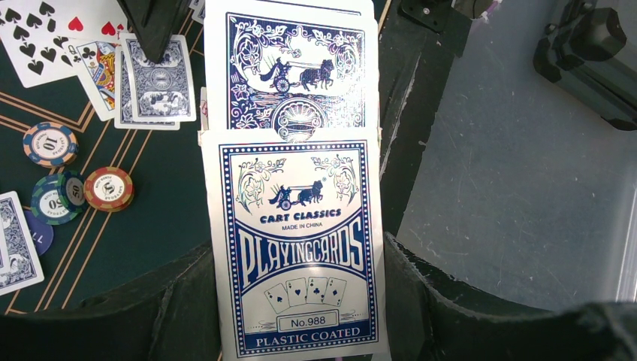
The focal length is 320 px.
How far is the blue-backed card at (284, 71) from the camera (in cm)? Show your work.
True span ≈ 6.3 cm
Opposite edges: (206, 71), (377, 71)
Span in pixels = 377 − 206 = 171 px
Distance = focal length × true span / span in pixels = 320 × 6.3 / 171 = 11.8 cm
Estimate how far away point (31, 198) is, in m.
0.304
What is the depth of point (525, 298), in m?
0.455
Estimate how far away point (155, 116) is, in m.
0.343
